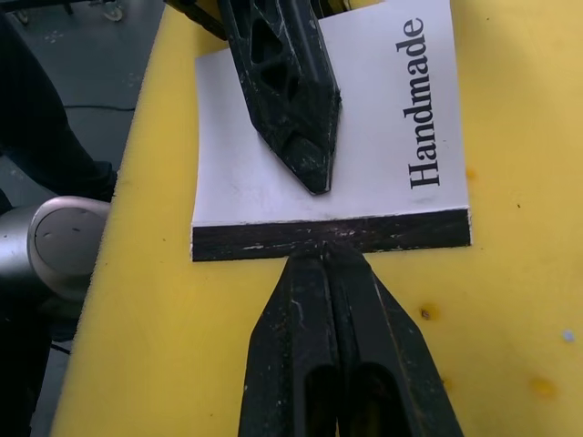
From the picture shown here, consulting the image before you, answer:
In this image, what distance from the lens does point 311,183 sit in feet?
0.335

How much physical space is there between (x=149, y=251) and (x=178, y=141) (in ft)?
0.126

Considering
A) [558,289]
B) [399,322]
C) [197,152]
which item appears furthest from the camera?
[197,152]

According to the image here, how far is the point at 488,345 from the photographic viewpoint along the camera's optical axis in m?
0.088

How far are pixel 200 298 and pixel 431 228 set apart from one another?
0.068 metres

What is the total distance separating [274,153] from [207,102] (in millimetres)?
33

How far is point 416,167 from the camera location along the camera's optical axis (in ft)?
0.322

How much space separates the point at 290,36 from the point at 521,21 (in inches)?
2.87

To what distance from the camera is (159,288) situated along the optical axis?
0.353 feet

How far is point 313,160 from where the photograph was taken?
0.100 metres

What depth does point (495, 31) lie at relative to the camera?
0.106m

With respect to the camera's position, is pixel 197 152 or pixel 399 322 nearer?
pixel 399 322

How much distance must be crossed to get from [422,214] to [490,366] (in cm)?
4.1

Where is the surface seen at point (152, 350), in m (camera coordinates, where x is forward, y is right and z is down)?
(0.102, -0.040, 0.037)

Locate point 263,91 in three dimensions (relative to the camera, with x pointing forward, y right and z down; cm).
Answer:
(10.0, -0.8, -3.7)

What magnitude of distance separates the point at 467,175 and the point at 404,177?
0.055ft

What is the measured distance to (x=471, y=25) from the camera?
10.6 centimetres

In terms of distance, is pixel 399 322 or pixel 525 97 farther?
pixel 525 97

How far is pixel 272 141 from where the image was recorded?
10.3 centimetres

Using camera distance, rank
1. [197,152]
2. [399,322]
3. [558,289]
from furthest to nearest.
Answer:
[197,152] → [558,289] → [399,322]

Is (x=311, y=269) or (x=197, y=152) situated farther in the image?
(x=197, y=152)

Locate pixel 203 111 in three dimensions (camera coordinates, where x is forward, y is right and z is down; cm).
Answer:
(11.8, -2.9, -3.7)

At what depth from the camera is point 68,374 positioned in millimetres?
102
